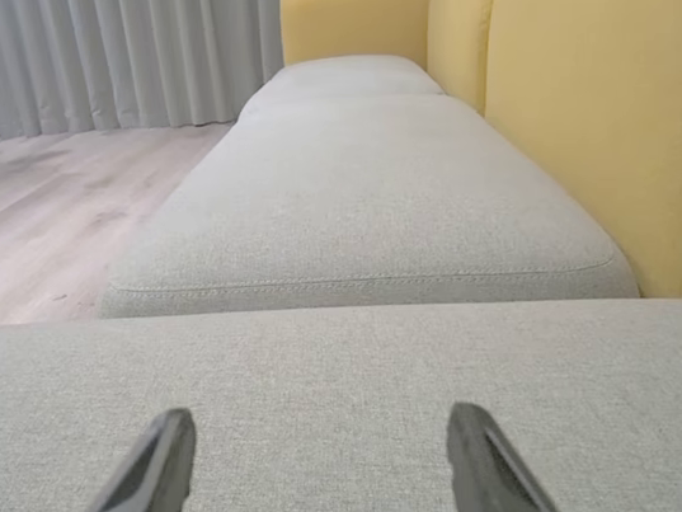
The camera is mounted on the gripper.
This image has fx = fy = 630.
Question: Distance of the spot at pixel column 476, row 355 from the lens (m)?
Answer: approx. 0.365 m

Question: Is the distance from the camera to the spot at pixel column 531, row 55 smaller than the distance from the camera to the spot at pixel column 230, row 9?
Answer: yes

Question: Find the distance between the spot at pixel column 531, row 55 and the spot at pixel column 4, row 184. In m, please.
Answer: approx. 2.267 m

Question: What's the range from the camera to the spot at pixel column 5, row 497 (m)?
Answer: approx. 0.252 m

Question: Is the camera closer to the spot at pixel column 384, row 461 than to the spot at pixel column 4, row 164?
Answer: yes

